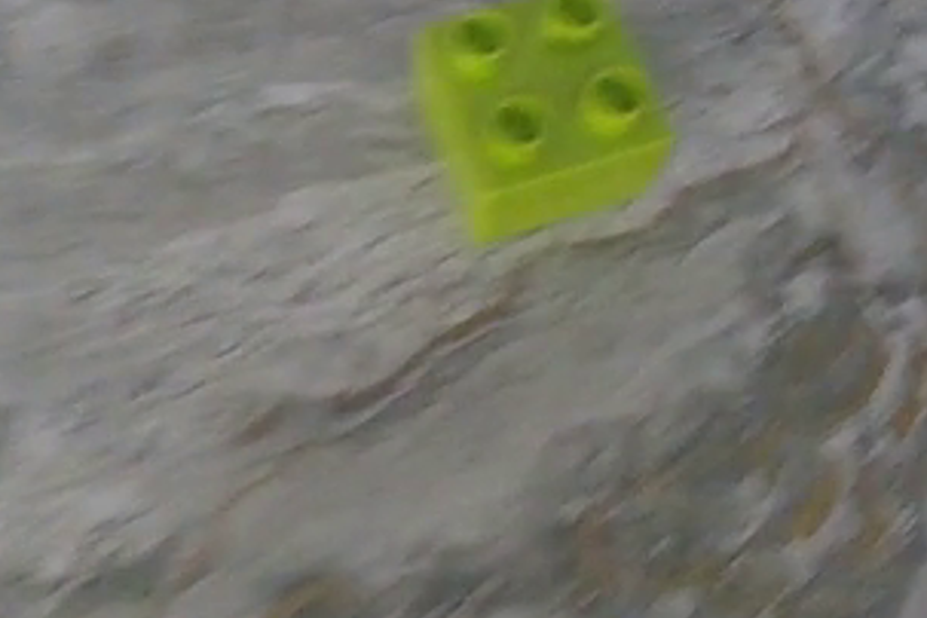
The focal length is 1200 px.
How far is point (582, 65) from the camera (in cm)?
18.7
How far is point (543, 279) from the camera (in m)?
0.20
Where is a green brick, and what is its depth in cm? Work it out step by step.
Location: (543, 108)
Opposite edges: (507, 2), (577, 214)
Span in pixels = sqrt((577 - 507)^2 + (214 - 2)^2) = 223 px
Actual span ≈ 3.6 cm
Distance from the camera = focal length * actual span / span in pixels = 1200 * 3.6 / 223 = 19.4 cm
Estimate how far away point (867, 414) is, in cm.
18.8
